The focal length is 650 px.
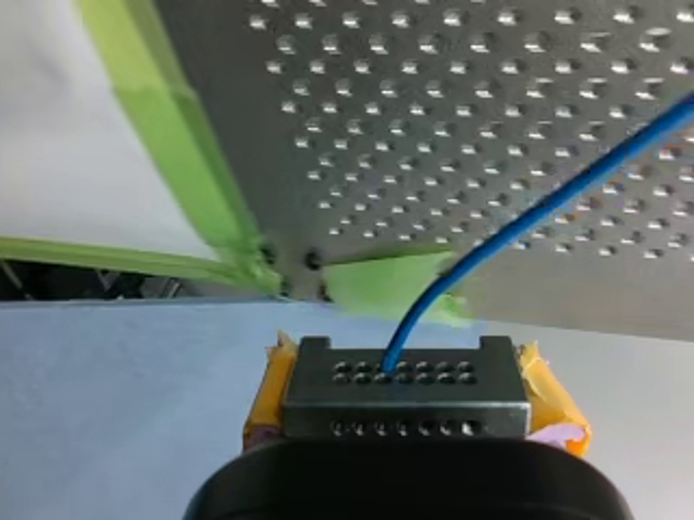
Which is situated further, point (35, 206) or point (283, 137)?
point (35, 206)

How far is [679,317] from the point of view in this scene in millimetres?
332

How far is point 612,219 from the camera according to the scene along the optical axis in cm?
29.9

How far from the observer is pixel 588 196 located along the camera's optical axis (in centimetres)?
29.0

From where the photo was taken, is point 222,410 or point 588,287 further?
point 222,410

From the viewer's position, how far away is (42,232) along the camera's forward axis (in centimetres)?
46.3

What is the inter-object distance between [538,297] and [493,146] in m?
0.107

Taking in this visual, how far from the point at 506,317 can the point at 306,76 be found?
181 mm

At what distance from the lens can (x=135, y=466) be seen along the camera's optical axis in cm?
55.2

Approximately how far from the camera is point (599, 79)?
0.808 ft

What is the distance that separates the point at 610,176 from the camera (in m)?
0.277

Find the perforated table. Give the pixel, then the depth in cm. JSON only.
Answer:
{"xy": [538, 66], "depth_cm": 25.0}

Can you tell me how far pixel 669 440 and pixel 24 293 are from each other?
0.769m

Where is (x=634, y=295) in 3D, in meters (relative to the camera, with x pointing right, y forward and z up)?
(0.149, 0.330, -0.019)

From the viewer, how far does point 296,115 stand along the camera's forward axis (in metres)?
0.306

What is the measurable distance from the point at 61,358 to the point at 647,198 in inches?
16.08

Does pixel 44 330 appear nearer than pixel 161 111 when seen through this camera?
No

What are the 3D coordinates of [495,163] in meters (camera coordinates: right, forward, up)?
(0.068, 0.296, 0.044)

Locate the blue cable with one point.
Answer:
[623, 148]
